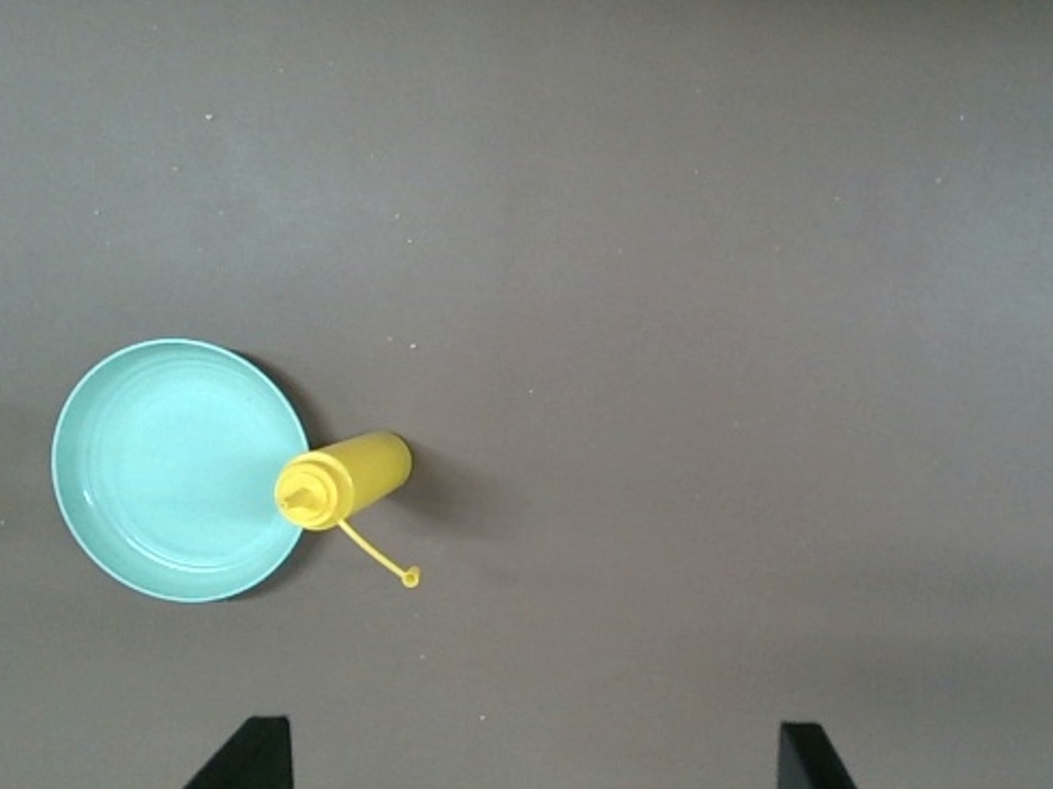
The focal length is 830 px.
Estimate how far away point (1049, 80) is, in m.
0.579
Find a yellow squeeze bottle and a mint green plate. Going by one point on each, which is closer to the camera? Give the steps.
Yellow squeeze bottle: pixel (327, 483), depth ≈ 48.1 cm
Mint green plate: pixel (174, 436), depth ≈ 63.1 cm
Compare the depths: 48.1 < 63.1
Answer: yellow squeeze bottle
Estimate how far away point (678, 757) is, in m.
0.649
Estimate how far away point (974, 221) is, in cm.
59.2
